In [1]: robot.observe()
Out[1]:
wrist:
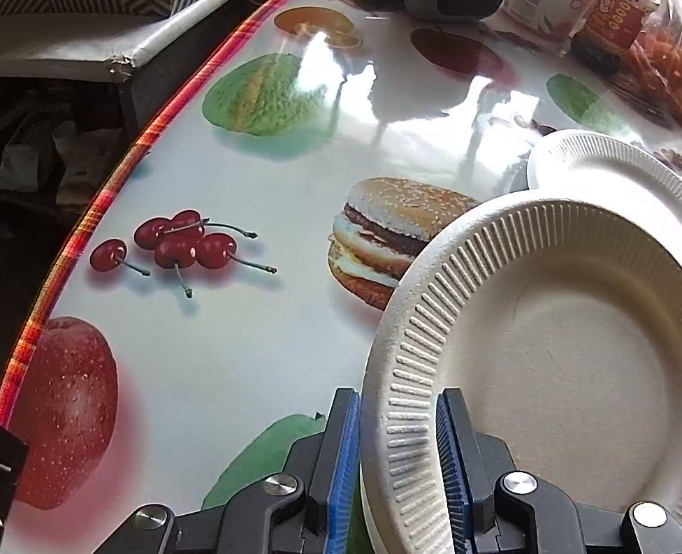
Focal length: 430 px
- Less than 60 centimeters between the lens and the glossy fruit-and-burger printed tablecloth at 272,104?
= yes
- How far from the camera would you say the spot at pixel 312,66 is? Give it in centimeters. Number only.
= 27.0
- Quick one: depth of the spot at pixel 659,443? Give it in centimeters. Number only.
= 13.0
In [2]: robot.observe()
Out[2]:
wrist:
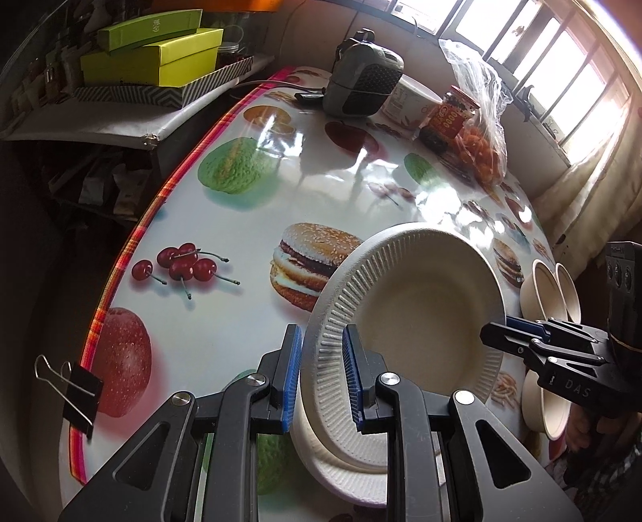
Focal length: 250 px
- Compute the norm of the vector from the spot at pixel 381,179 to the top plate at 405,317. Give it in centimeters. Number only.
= 19.6
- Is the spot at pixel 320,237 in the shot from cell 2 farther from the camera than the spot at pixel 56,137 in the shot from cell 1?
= no
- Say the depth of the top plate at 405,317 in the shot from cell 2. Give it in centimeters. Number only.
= 15.1
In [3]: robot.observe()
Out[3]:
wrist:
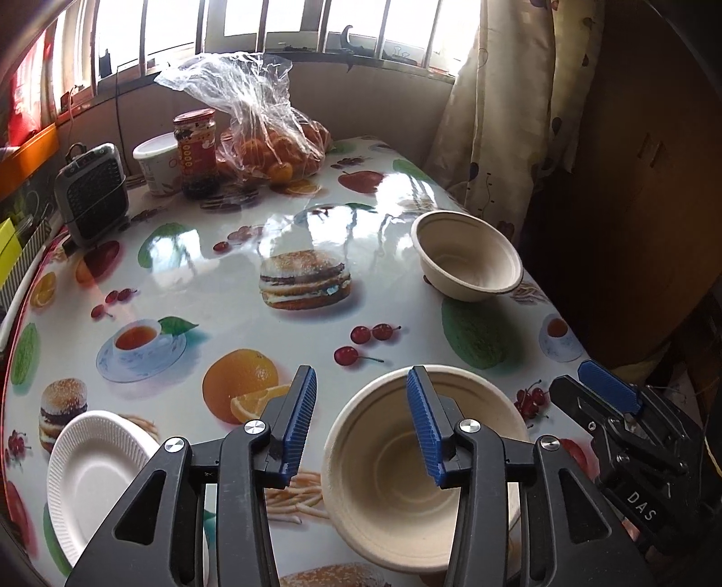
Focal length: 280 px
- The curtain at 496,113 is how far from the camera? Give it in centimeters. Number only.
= 41.1
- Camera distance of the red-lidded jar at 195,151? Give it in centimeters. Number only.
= 30.0
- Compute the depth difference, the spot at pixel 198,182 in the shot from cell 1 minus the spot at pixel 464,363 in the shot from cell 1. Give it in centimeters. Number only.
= 6.6
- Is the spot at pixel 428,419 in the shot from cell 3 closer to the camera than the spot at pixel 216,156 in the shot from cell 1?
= yes
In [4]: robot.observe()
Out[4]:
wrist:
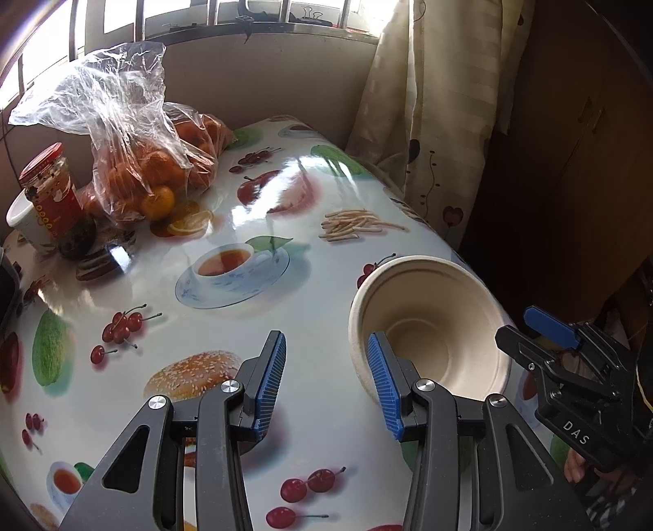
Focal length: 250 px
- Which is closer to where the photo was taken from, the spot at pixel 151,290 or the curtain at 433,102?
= spot at pixel 151,290
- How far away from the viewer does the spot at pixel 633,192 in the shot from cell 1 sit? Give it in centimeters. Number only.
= 24.6
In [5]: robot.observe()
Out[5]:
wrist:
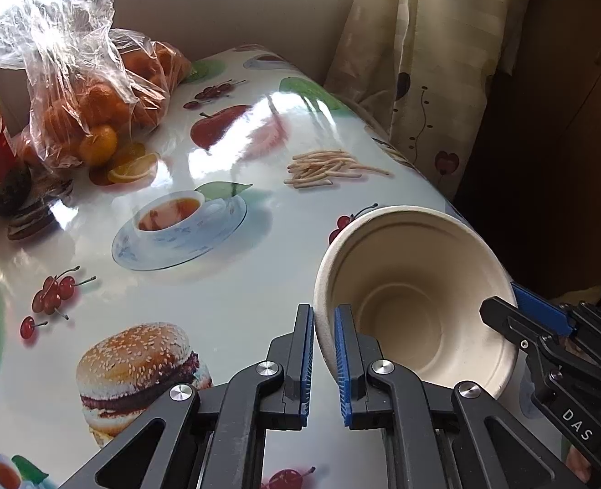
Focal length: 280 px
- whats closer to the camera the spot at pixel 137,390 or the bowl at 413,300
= spot at pixel 137,390
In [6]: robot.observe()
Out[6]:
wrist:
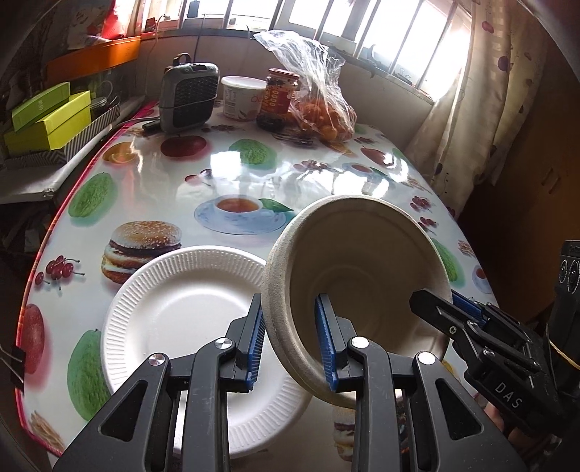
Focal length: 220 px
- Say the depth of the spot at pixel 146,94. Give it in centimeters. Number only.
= 47.8
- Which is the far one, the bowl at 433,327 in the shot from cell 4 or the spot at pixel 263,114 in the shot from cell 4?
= spot at pixel 263,114 in the shot from cell 4
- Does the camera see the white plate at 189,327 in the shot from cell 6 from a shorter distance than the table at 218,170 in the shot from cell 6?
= yes
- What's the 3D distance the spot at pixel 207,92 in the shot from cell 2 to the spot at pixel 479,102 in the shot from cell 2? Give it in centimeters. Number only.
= 51.1
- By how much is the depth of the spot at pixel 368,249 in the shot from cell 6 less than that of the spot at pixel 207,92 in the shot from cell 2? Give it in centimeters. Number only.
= 13.1
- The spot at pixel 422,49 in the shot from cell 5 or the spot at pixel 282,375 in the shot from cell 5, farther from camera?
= spot at pixel 422,49 in the shot from cell 5
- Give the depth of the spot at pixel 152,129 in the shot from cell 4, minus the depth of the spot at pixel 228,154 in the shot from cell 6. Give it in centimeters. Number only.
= -13.2
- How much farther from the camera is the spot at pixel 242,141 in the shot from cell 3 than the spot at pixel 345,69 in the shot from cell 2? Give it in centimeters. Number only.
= 10.9
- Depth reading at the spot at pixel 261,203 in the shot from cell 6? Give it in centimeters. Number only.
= 28.3
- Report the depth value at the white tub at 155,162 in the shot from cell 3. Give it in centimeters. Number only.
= 30.3
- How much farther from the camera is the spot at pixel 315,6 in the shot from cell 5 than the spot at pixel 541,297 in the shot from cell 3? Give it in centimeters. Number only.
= 8.9
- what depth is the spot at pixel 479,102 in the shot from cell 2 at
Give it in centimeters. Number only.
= 33.6
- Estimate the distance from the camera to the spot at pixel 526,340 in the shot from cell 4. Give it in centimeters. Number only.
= 12.1
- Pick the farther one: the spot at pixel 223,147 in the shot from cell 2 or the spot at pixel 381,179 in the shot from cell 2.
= spot at pixel 381,179 in the shot from cell 2
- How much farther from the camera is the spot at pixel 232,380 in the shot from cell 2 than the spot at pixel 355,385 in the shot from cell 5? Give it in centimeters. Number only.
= 6.8
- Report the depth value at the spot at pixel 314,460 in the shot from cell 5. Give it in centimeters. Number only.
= 12.4
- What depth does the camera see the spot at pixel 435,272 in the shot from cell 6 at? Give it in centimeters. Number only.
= 13.7
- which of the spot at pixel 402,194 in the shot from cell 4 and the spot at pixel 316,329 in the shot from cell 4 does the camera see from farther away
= spot at pixel 402,194 in the shot from cell 4
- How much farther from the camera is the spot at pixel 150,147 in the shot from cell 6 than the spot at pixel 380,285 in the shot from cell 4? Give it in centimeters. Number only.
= 12.8
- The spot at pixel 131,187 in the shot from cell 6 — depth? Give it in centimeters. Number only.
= 24.0
